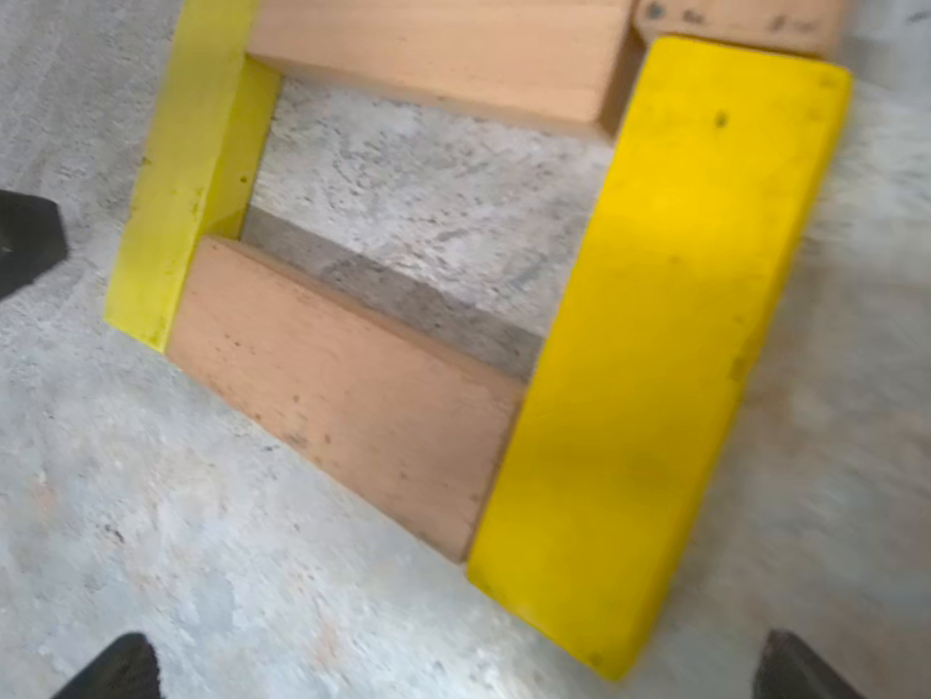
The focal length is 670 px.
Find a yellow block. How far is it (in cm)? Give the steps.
Location: (731, 125)
Opposite edges: (548, 637), (758, 52)
Size in pixels = sqrt((758 - 548)**2 + (637 - 52)**2) = 622 px
Actual size ~ 9.2 cm
Distance from the camera = focal length * actual size / size in pixels = 670 * 9.2 / 622 = 9.9 cm
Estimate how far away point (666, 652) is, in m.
0.112
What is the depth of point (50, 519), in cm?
20.7
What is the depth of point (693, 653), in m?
0.110
